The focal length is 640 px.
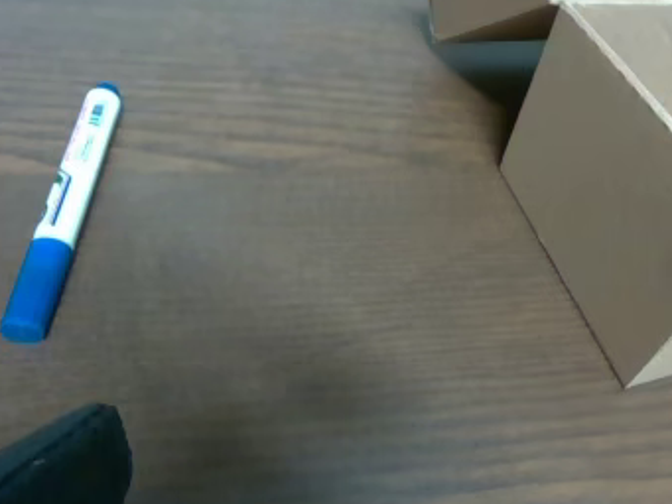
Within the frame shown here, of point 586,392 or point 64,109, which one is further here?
point 64,109

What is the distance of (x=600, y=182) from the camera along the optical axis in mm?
247

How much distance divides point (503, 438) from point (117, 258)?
0.170 meters

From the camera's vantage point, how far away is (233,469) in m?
0.224

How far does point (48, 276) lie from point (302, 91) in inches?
6.71

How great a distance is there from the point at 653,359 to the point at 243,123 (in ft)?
0.739

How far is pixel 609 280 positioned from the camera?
251 millimetres

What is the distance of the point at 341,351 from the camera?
0.841ft

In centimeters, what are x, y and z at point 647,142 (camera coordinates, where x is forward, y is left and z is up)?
(21.5, -11.1, 3.9)

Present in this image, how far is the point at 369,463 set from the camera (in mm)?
229

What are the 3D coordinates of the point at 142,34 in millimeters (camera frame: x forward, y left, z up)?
(378, 110, 126)

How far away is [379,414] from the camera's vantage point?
0.791ft

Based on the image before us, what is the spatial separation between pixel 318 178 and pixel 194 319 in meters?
0.097

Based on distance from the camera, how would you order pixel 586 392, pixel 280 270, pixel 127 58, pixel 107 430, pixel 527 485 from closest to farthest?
pixel 107 430 → pixel 527 485 → pixel 586 392 → pixel 280 270 → pixel 127 58

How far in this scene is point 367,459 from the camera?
9.05 inches

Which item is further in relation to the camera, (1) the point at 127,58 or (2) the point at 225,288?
(1) the point at 127,58

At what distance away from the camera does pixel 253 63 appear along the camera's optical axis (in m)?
0.371

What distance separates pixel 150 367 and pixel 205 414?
0.093 feet

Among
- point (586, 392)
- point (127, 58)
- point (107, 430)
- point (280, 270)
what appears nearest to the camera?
point (107, 430)

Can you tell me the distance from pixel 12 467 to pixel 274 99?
296 millimetres

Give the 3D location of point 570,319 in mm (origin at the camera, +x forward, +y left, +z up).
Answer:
(275, -104, -30)

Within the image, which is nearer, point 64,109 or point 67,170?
point 67,170

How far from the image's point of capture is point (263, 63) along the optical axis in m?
0.372
